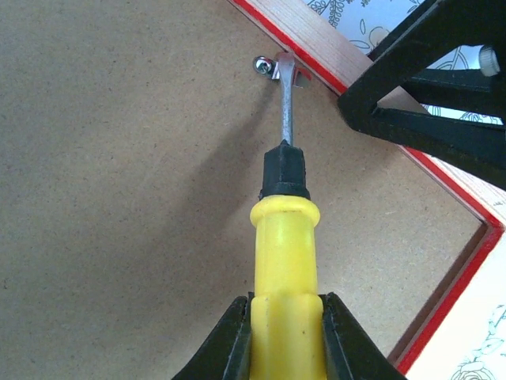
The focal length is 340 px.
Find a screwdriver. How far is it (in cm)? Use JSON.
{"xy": [286, 304], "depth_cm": 7.9}
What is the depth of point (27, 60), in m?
0.12
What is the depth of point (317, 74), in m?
0.14
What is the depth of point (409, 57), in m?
0.09
